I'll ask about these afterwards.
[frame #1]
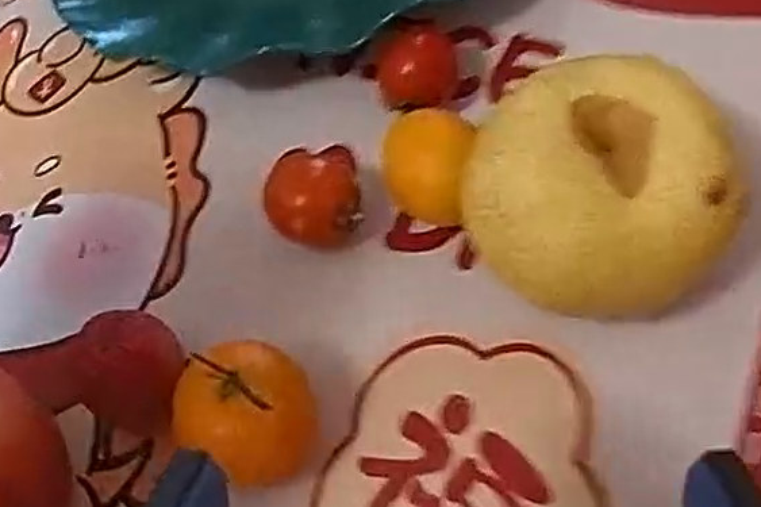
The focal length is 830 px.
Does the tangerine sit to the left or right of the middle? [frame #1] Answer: Left
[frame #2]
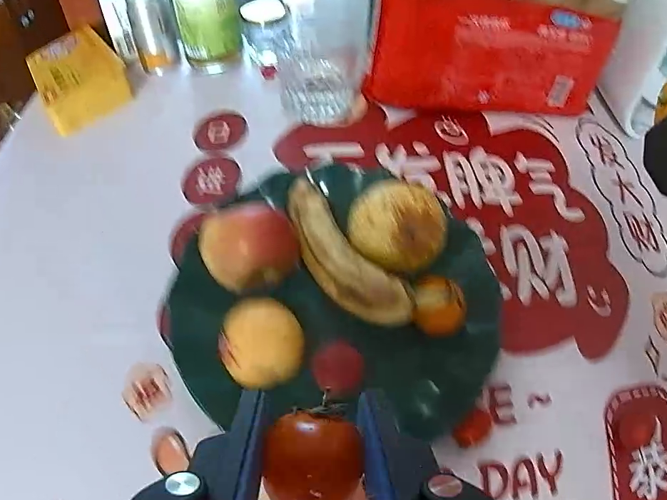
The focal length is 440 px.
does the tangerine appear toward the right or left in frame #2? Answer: Right
